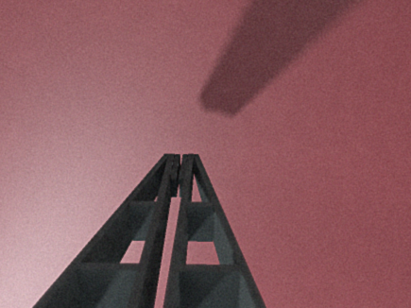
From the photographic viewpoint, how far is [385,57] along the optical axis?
100 millimetres

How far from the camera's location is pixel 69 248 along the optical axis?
180 millimetres

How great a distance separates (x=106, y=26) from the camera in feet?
0.350

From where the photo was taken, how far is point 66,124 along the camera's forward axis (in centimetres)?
13.2

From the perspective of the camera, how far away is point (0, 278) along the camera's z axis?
20.7 cm

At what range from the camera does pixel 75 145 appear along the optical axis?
13.8 centimetres

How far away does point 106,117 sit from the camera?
0.418 feet

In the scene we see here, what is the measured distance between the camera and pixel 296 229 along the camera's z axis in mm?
149

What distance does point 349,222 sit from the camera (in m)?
0.142
